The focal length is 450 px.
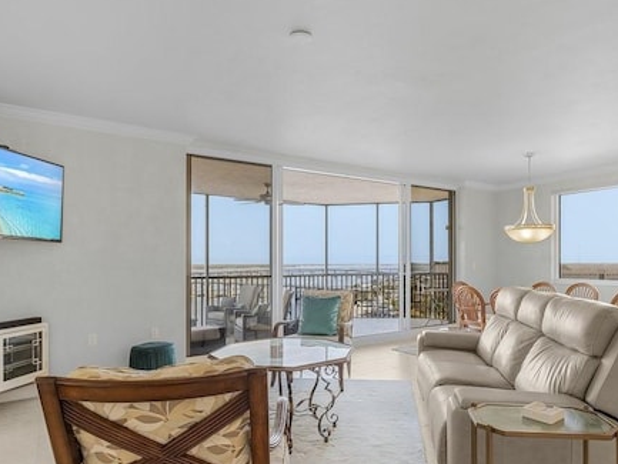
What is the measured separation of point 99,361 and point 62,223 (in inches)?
53.6

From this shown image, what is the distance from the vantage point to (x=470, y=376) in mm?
2980

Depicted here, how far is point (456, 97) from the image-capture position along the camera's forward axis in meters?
3.70

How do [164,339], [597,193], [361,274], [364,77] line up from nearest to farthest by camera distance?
[364,77], [164,339], [597,193], [361,274]

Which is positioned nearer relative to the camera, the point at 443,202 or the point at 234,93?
the point at 234,93

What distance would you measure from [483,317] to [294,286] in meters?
3.56

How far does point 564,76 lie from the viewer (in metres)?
3.18

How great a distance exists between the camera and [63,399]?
4.26 feet

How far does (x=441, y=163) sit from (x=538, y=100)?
8.60ft

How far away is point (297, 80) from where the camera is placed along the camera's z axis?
11.4 ft

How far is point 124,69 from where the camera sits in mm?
3398

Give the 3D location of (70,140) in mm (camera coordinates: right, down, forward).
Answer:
(-2238, -859, 4573)

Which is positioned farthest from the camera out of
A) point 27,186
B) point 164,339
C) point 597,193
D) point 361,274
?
point 361,274

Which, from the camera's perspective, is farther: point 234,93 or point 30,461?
point 234,93

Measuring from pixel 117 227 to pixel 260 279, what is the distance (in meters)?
1.83

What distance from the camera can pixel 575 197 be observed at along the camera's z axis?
7128 millimetres

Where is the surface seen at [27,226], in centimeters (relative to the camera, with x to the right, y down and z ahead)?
(-233, -4, 403)

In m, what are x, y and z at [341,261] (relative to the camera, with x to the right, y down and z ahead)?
(0.65, 0.58, 8.60)

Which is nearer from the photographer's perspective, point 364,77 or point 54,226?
point 364,77

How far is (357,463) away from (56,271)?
3301mm

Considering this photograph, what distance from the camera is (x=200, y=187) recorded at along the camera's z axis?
5.59 metres

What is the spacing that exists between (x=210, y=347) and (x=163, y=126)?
2586mm

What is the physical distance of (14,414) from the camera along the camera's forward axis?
12.9ft
